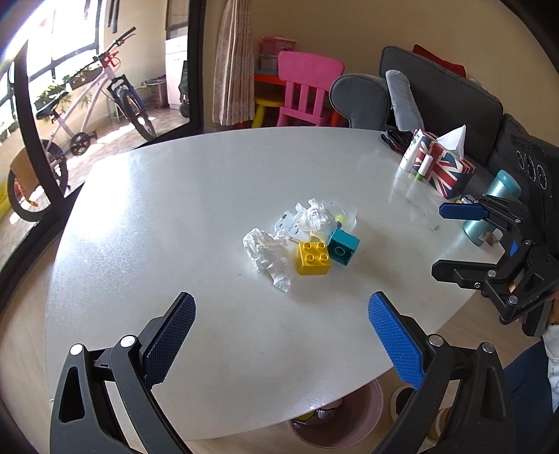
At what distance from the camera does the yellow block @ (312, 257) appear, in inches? 8.8 in from the camera.
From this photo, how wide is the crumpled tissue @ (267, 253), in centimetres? Best guess: 3.7 cm.
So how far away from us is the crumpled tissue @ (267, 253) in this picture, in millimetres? Around 209 mm.
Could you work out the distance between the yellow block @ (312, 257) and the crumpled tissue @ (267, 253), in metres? Roughly 0.049 m in a straight line.
